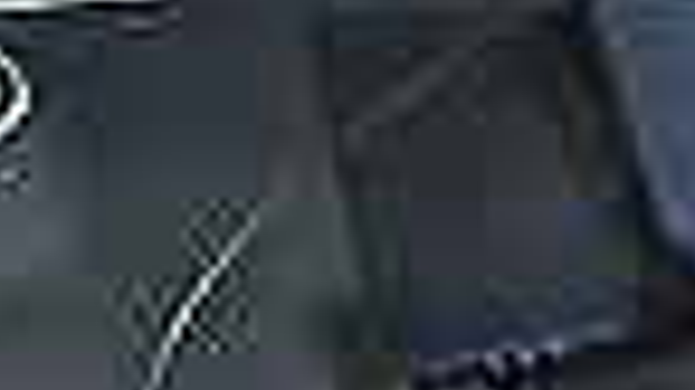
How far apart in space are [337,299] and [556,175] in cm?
18.3

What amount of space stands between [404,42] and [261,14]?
11.1cm

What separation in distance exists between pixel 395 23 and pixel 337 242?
0.615 ft

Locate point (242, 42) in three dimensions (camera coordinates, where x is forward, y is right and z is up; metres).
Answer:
(0.493, -0.058, 0.086)

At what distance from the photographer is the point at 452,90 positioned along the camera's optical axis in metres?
0.559

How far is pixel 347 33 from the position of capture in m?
0.566

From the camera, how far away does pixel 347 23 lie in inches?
22.42

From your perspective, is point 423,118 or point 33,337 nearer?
point 33,337

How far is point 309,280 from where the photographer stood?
1.470 ft

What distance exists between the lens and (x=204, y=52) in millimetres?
486

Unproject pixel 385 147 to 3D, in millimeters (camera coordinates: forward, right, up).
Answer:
(528, 25, 29)

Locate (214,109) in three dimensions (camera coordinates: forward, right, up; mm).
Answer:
(473, -71, 46)

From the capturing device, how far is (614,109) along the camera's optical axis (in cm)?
54.3

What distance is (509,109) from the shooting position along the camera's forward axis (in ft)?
1.844

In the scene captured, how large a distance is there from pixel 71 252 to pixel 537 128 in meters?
0.300

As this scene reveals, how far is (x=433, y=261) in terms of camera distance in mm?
498

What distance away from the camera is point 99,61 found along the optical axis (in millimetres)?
469

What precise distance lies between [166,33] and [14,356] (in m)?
0.189

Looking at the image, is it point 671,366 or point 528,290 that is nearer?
point 671,366

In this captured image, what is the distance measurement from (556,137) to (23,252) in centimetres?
32.9
